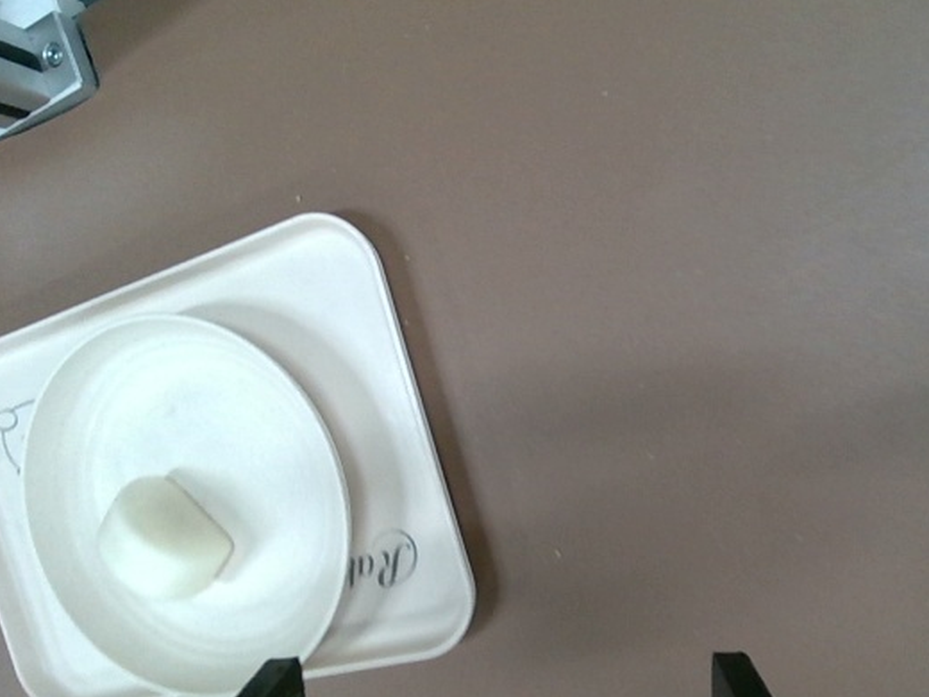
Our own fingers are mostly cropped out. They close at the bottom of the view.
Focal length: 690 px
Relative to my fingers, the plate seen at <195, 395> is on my left.
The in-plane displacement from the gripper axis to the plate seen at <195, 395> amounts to 17.8 centimeters to the left and 4.7 centimeters up.
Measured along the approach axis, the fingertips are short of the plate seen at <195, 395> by 21.0 centimeters.
